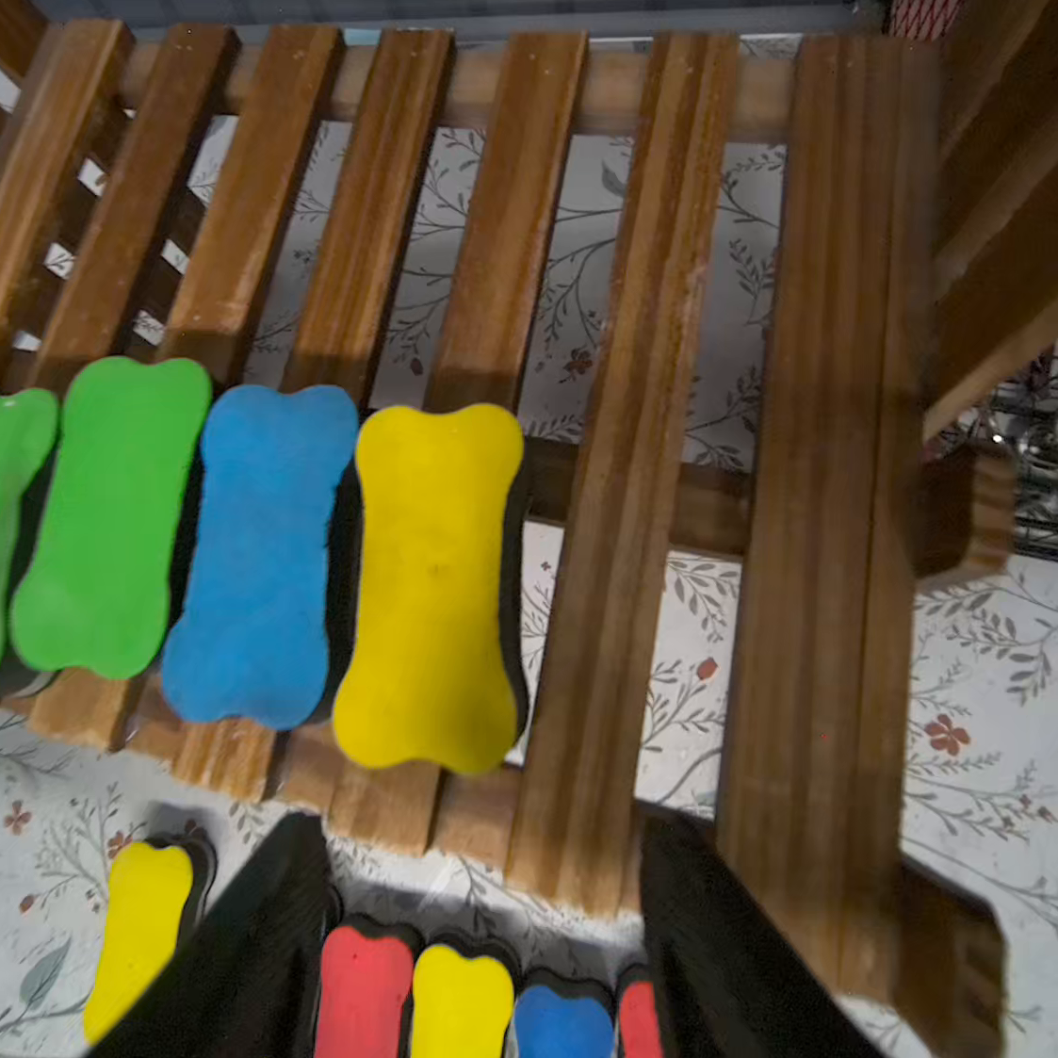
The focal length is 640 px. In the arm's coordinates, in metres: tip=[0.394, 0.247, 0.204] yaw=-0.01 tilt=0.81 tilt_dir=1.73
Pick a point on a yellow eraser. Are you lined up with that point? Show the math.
Yellow eraser: at (434, 586)
Where the gripper would land, going straight down: (526, 810)
Error right in the picture ~ -0.015 m
Error up in the picture ~ 0.042 m
Picture right, in the arm's axes = (cos(yaw), sin(yaw)) = (cos(-0.01), sin(-0.01)) = (1.000, -0.010)
Picture up, in the arm's axes = (-sin(yaw), cos(yaw)) = (0.010, 1.000)
Move = error right * picture right + error up * picture up = -0.015 * (1.000, -0.010) + 0.042 * (0.010, 1.000) = (-0.015, 0.042) m
New position = tip + move = (0.394, 0.247) + (-0.015, 0.042) = (0.379, 0.289) m
Distance to move = sqrt((-0.015)**2 + 0.042**2) = 0.045 m
Lined up (within 0.02 m)? 0.045 >= 0.02, so no
